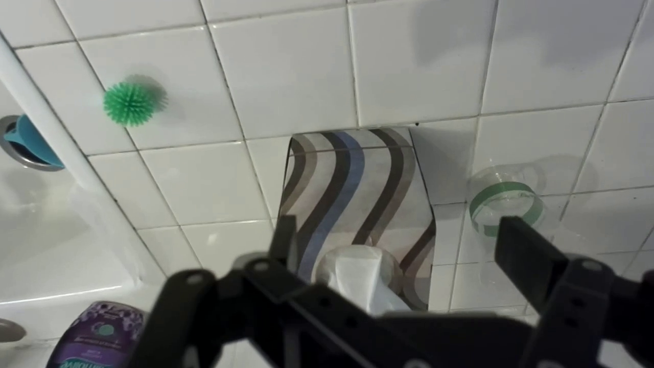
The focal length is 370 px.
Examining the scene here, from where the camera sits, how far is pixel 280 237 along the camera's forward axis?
135 mm

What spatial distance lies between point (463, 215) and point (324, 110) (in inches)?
7.95

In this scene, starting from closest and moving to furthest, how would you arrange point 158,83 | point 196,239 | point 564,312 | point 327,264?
point 564,312 < point 327,264 < point 158,83 < point 196,239

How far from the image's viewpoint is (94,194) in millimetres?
412

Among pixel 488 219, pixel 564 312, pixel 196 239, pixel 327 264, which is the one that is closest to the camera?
pixel 564 312

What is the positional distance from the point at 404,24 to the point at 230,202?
256 millimetres

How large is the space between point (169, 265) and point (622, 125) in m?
0.528

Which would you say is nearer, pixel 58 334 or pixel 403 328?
pixel 403 328

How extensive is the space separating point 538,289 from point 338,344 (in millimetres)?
88

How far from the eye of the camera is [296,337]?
3.79 inches

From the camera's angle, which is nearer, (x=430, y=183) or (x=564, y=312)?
(x=564, y=312)

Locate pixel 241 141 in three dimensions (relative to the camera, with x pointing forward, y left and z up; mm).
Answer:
(367, 84, 42)

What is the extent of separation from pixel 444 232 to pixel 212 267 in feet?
0.984

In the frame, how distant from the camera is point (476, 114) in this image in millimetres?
343

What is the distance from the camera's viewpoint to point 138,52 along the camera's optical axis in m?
0.312

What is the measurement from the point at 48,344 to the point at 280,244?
27.84 inches

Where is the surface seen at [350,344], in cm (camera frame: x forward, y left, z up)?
(7.8, -0.5, -3.3)

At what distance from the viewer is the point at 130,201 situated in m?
0.422

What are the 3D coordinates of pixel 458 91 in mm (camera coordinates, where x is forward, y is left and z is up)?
(329, -114, 82)

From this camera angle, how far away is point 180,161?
0.384 m

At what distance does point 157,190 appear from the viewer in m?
0.410

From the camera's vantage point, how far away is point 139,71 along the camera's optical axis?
1.060 ft

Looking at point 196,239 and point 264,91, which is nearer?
point 264,91
